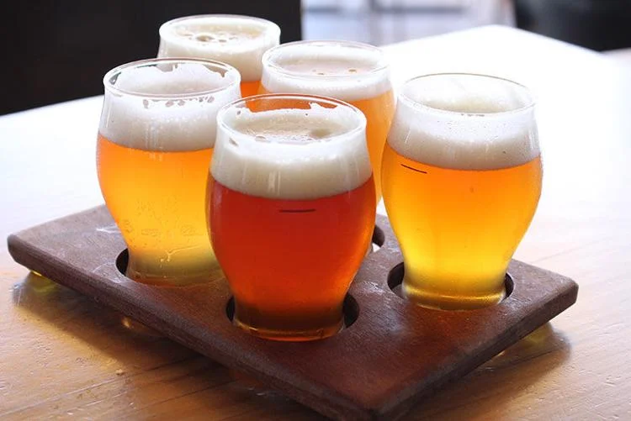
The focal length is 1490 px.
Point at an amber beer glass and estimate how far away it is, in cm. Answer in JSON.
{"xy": [290, 211], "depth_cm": 61.5}
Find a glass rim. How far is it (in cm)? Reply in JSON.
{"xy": [289, 97], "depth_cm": 65.9}
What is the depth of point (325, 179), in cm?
61.9
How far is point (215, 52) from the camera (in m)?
0.760
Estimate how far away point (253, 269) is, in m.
0.628
